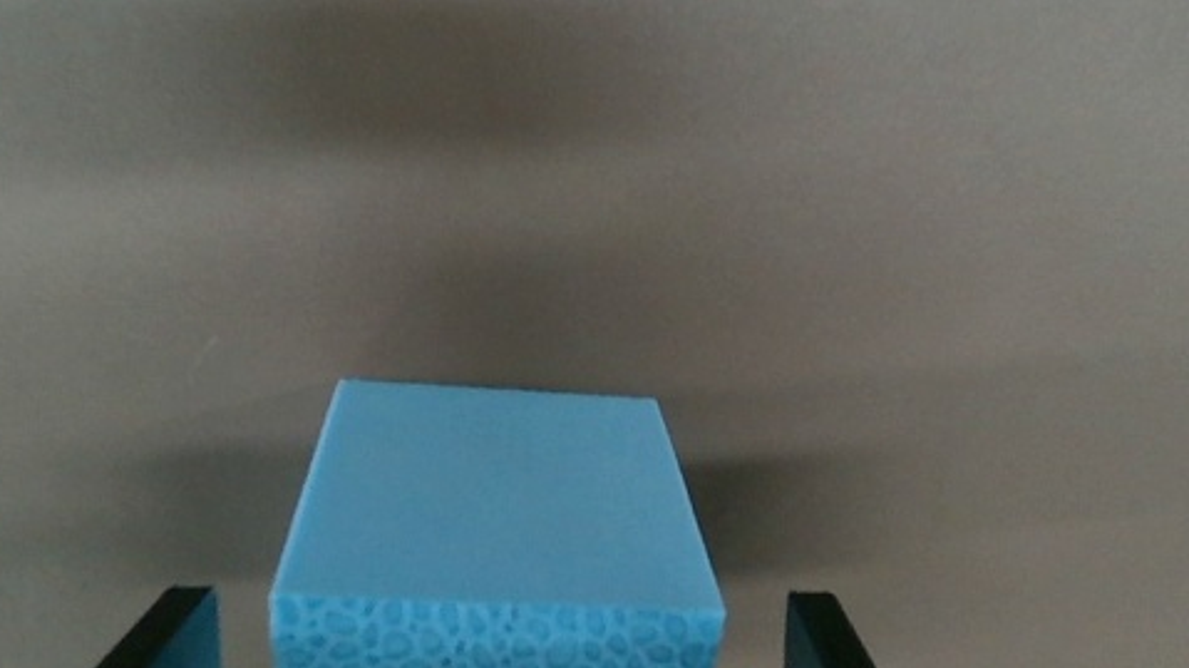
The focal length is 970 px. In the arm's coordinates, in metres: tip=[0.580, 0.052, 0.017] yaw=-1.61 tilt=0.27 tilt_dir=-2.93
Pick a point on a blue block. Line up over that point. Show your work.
Blue block: pixel (500, 609)
Going straight down, the gripper lands at: (505, 610)
Error right in the picture ~ 0.000 m
Error up in the picture ~ 0.027 m
Picture right, in the arm's axes = (cos(yaw), sin(yaw)) = (cos(-1.61), sin(-1.61)) = (-0.039, -0.999)
Picture up, in the arm's axes = (-sin(yaw), cos(yaw)) = (0.999, -0.039)
Move = error right * picture right + error up * picture up = 0.000 * (-0.039, -0.999) + 0.027 * (0.999, -0.039) = (0.027, -0.001) m
Target = tip + move = (0.580, 0.052) + (0.027, -0.001) = (0.607, 0.051) m
Distance to move = sqrt(0.027**2 + (-0.001)**2) = 0.027 m
Lined up before moving (within 0.02 m)? 0.027 >= 0.02, so no
